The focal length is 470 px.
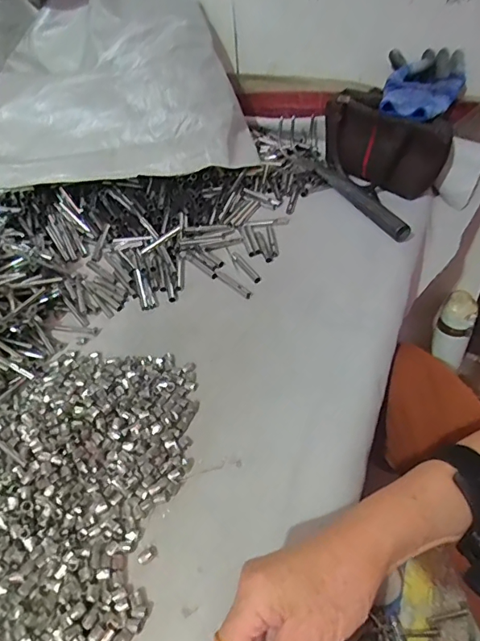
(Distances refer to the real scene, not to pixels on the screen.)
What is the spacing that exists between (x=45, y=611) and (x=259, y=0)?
0.84 metres

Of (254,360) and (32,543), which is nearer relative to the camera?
(32,543)

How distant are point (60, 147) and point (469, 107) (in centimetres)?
62.4

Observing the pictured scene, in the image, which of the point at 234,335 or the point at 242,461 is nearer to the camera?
the point at 242,461

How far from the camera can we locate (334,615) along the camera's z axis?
27.6cm

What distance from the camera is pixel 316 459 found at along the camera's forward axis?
1.433 feet

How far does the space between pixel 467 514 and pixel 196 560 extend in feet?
0.71

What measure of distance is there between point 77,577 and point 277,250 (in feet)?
1.46

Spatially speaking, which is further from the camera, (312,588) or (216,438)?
(216,438)

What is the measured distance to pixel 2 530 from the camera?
41.2cm

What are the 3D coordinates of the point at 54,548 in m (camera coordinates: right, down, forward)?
(-0.156, 0.191, 0.396)

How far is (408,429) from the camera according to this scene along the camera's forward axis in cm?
52.6

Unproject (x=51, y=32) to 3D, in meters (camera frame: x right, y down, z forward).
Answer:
(-0.308, -0.469, 0.774)

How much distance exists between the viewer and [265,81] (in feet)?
2.72

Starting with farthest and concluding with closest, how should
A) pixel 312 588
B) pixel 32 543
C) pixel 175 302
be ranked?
pixel 175 302 > pixel 32 543 > pixel 312 588

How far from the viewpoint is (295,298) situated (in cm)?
56.7

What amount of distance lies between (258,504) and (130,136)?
0.58 m

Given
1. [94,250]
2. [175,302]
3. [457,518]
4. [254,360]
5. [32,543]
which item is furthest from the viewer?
[94,250]

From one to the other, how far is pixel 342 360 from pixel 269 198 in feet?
1.10

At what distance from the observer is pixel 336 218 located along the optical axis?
2.228ft

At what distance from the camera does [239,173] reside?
29.56 inches

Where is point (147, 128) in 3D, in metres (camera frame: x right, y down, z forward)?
(-0.142, -0.295, 0.730)

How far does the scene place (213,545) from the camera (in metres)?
0.40
